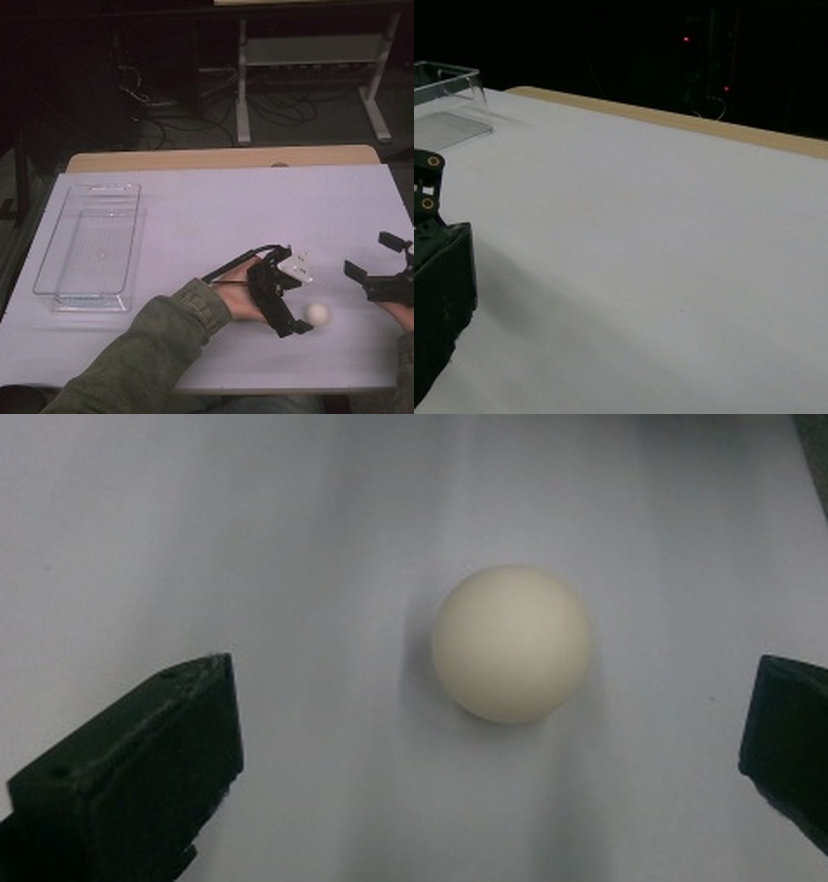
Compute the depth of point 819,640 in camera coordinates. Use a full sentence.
Point 819,640 appears at a camera distance of 15 centimeters.
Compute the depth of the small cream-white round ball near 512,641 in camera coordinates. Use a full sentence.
The small cream-white round ball near 512,641 appears at a camera distance of 12 centimeters.
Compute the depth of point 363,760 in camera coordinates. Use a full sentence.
Point 363,760 appears at a camera distance of 14 centimeters.
